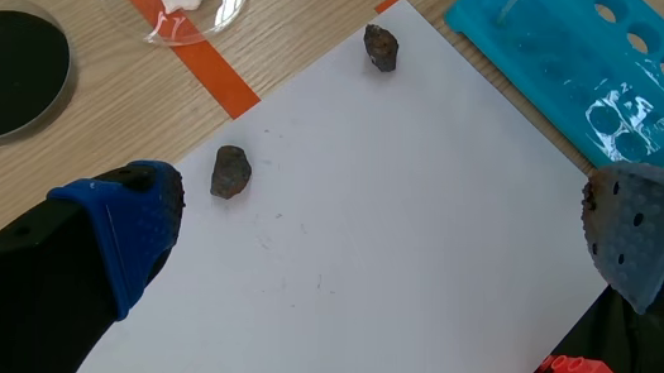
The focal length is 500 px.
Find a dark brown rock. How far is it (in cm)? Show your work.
Position in the image: (232, 170)
Opposite edges: (226, 199), (237, 147)
Size in the image = sqrt((237 - 226)^2 + (199 - 147)^2) = 53 px
Real size ≈ 2.8 cm
Depth = focal length * real size / size in the image = 500 * 2.8 / 53 = 26.4 cm
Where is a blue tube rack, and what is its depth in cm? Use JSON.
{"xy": [648, 68], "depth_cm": 23.6}
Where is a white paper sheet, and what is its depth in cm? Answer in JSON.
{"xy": [339, 321], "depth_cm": 25.7}
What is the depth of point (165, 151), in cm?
27.3
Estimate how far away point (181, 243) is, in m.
0.26
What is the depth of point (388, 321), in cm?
26.0
